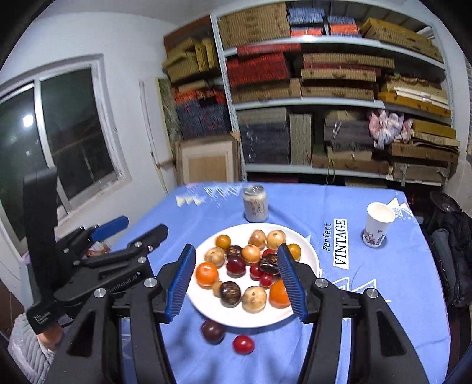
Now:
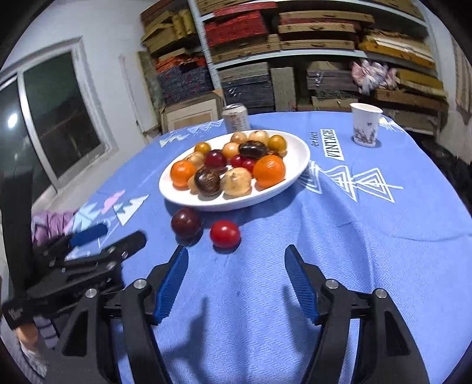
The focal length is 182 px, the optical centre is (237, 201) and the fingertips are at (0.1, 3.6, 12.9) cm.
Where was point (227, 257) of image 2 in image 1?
[243, 357]
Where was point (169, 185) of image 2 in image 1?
[194, 282]
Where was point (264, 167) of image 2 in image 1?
[278, 292]
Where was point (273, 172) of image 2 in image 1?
[285, 298]
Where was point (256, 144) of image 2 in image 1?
[274, 261]
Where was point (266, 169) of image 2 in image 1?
[280, 294]
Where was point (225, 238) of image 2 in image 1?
[243, 349]
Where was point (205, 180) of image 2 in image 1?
[228, 294]
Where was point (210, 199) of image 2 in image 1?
[230, 307]
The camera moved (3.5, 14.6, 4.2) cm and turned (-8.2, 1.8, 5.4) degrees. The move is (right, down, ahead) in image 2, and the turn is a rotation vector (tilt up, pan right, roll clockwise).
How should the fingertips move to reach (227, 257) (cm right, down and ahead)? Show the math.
Same point in image 1: (243, 357)
Lens distortion: too large to triangulate
Estimated depth ≈ 19.0 cm
Right of the camera ≈ -1.1 cm
Down from the camera ≈ 6.0 cm
Offset = (right, down, depth) − fingertips = (-1.1, 6.0, 19.0) − (0.1, 3.6, 12.9) = (-1.2, 2.4, 6.1) cm
Between the fingers? no
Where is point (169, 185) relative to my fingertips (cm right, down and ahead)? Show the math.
Same point in image 1: (194, 282)
Lens distortion: too large to triangulate
Estimated depth ≈ 29.8 cm
Right of the camera ≈ -11.8 cm
Down from the camera ≈ -2.8 cm
Offset = (right, down, depth) − fingertips = (-11.8, -2.8, 29.8) − (0.1, 3.6, 12.9) = (-11.9, -6.4, 16.9) cm
Between the fingers? no
